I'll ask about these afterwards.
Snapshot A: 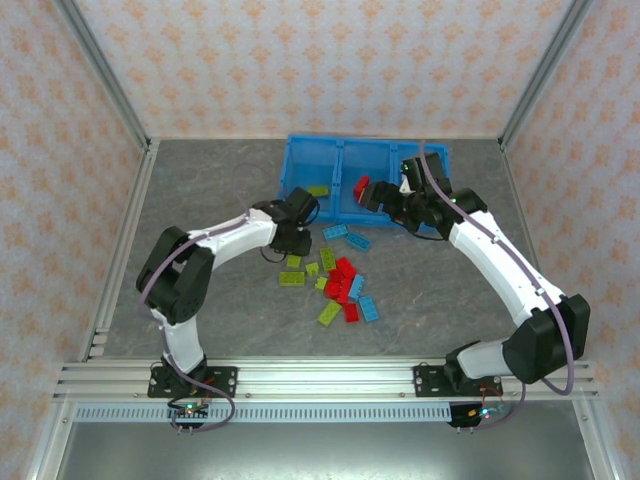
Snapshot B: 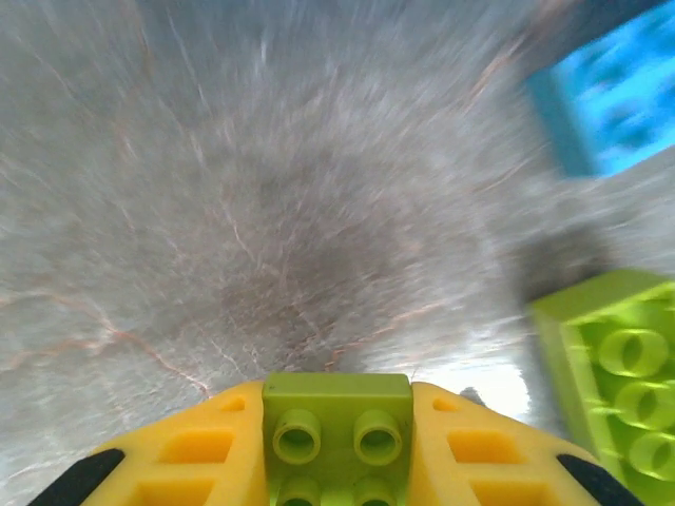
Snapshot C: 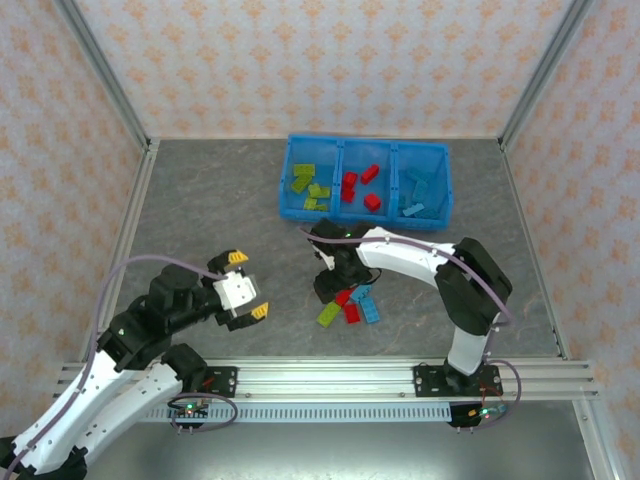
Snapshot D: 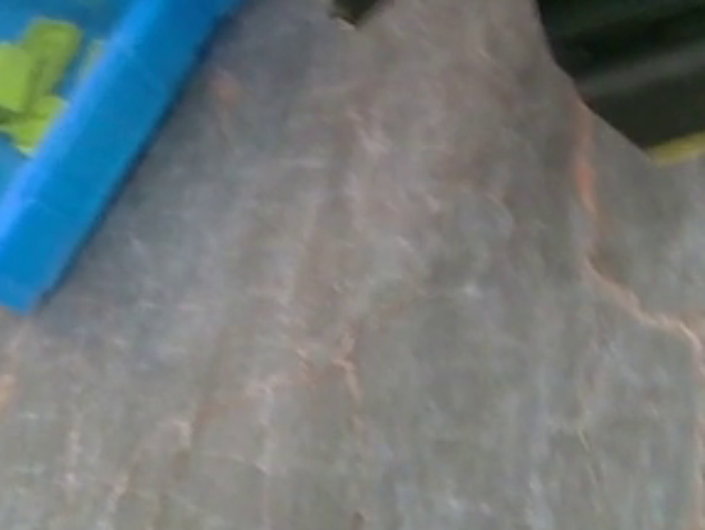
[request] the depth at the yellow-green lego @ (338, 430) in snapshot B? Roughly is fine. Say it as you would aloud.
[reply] Eight centimetres
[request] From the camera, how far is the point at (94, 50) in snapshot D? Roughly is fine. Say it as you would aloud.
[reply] Forty-eight centimetres
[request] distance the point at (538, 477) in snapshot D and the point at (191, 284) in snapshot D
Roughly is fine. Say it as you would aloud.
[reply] Sixteen centimetres
